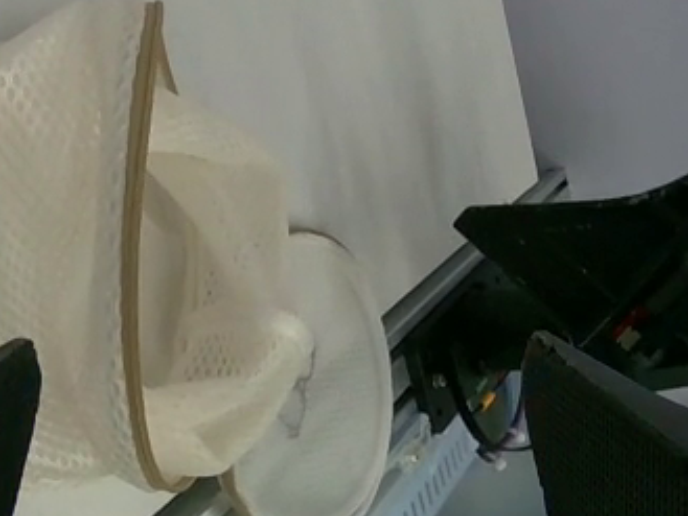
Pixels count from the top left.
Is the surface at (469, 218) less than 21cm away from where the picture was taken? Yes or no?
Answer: no
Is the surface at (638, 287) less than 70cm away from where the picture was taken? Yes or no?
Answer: yes
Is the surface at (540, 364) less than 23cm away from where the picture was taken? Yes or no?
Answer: yes
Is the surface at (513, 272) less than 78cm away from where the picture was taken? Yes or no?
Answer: yes
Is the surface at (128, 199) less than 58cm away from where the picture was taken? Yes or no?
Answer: yes
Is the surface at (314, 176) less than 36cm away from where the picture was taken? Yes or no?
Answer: no
